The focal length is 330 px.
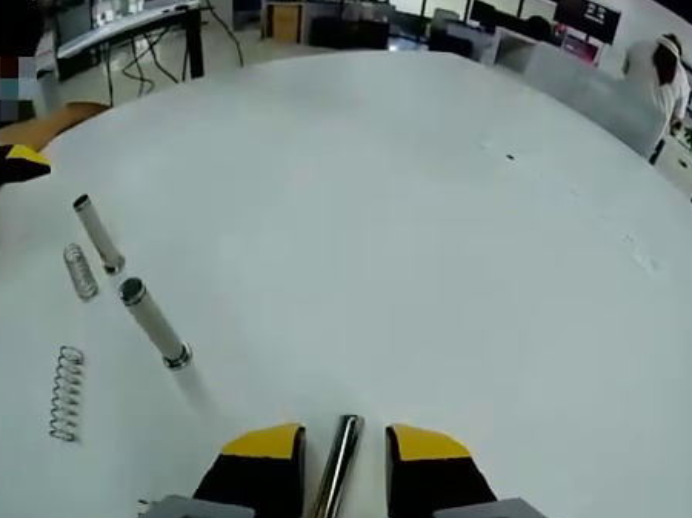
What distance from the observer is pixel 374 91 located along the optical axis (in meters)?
0.46

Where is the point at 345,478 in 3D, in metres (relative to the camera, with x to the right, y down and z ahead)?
(0.001, 0.092, 0.115)

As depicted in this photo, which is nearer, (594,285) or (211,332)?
(211,332)

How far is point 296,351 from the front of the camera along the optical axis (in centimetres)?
16.0

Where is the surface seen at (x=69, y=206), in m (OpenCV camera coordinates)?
(-0.269, -0.060, 0.233)

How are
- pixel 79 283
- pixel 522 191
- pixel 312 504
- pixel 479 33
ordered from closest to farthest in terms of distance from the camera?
pixel 312 504 < pixel 79 283 < pixel 522 191 < pixel 479 33

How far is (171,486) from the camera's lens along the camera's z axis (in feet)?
0.34

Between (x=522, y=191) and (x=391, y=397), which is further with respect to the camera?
(x=522, y=191)

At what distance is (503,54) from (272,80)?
80.2 cm

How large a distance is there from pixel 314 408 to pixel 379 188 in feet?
0.61

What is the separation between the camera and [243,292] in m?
0.18

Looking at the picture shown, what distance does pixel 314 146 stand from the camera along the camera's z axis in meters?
0.31

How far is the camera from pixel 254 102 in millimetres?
397

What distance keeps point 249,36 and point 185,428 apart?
5.32 metres

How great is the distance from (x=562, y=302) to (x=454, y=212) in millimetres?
111

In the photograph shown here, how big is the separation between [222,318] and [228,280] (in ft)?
0.09

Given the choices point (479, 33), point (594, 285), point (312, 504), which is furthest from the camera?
point (479, 33)

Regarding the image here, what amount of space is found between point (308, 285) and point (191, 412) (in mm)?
97

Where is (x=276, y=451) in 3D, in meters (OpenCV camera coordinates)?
(-0.020, 0.056, 0.082)

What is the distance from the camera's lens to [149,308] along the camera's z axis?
0.11m

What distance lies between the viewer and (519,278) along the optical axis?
21.0cm

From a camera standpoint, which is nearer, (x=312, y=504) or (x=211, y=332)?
(x=312, y=504)

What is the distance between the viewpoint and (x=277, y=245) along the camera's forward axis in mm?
211
